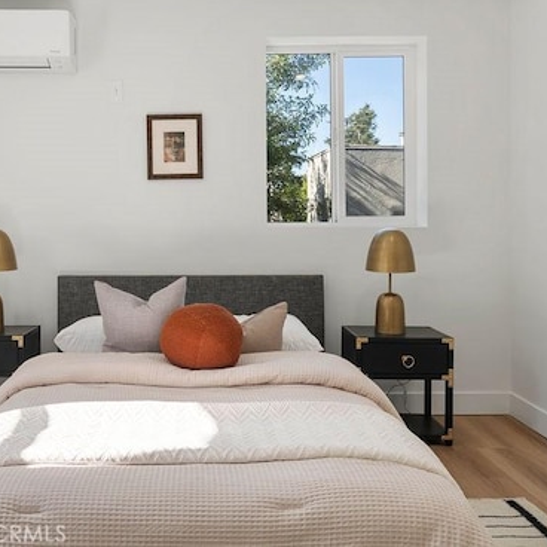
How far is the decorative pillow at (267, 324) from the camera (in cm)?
297.5
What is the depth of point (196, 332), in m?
2.629
